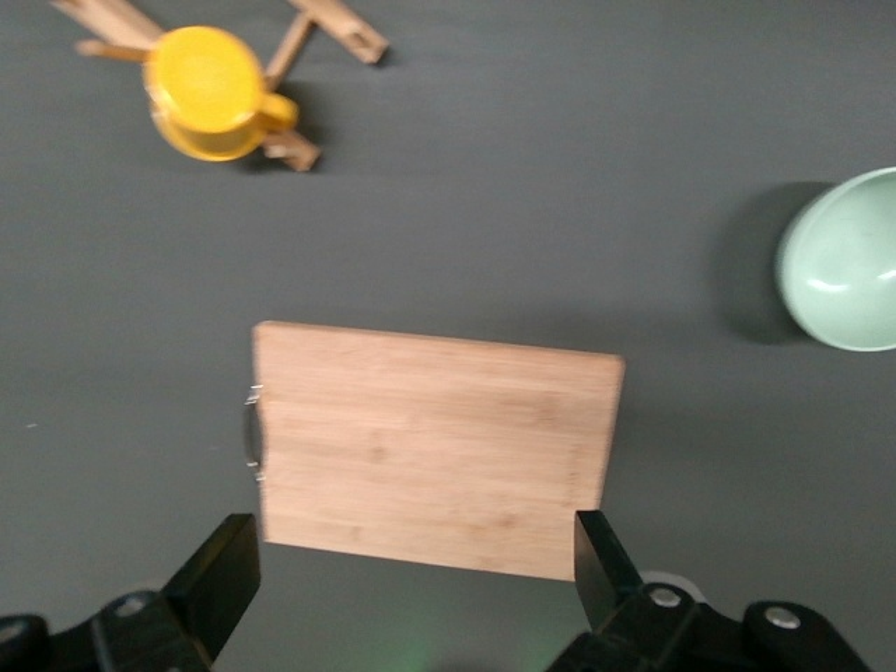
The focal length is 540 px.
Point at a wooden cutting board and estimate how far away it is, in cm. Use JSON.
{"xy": [417, 448], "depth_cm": 51.4}
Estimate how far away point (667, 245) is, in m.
0.451
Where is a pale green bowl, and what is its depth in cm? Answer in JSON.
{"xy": [837, 248], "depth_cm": 43.6}
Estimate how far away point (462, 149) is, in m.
0.443
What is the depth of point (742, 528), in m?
0.523
